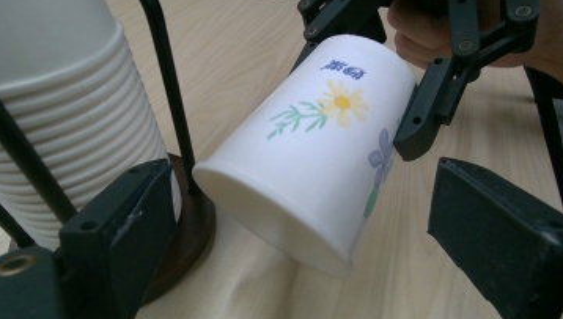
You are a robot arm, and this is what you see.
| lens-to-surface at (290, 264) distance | 17.9 cm |
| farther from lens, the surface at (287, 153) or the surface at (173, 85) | the surface at (173, 85) |
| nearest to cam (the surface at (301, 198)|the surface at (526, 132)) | the surface at (301, 198) |
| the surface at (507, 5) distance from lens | 13.2 cm |
